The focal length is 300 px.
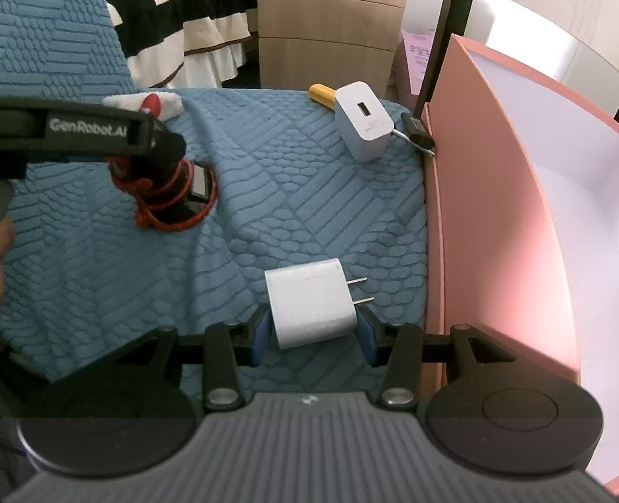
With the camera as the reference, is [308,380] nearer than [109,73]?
Yes

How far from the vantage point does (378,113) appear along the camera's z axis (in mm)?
216

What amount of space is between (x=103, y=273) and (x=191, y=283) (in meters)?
0.082

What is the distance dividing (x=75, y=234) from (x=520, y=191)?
0.327 meters

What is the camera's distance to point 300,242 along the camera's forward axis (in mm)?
227

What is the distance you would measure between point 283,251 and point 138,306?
118 millimetres

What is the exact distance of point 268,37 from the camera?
2.289 feet

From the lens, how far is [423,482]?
0.035 m

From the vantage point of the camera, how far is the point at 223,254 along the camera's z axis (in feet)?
0.712

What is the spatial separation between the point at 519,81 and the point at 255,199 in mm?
287

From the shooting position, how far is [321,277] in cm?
13.8

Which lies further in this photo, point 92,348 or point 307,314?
point 92,348

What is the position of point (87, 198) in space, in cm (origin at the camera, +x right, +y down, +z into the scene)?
(-22.5, -5.2, 23.9)

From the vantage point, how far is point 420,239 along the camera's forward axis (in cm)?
23.1

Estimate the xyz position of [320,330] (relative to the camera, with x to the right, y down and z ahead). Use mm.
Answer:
(5, 35, 129)

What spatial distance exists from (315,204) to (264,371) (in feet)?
0.449

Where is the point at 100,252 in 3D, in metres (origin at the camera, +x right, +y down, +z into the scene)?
(-0.178, 0.002, 0.210)

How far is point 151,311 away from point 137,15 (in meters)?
0.455

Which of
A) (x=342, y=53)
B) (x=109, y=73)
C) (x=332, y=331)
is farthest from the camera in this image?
(x=342, y=53)

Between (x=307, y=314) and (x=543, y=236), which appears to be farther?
(x=307, y=314)

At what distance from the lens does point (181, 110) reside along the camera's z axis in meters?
0.296

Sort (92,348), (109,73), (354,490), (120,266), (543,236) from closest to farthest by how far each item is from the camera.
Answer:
(354,490)
(543,236)
(92,348)
(120,266)
(109,73)

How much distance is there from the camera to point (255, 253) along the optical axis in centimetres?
21.9
